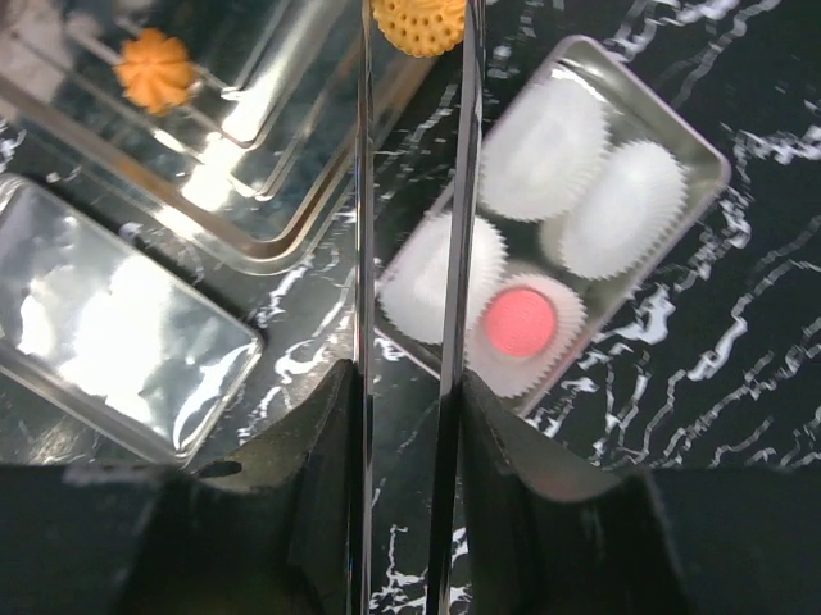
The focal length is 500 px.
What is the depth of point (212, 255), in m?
0.32
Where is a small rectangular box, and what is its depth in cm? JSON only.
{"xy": [703, 151], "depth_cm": 26.8}
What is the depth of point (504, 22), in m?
0.30
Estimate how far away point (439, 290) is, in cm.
30.1
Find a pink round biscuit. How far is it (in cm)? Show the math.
Location: (522, 320)
Endpoints: (500, 351), (539, 292)
Apparent size = sqrt((539 - 500)**2 + (351 - 292)**2) = 71 px
Actual size ~ 4.5 cm
Depth = focal length * actual size / apparent size = 500 * 4.5 / 71 = 31.7 cm
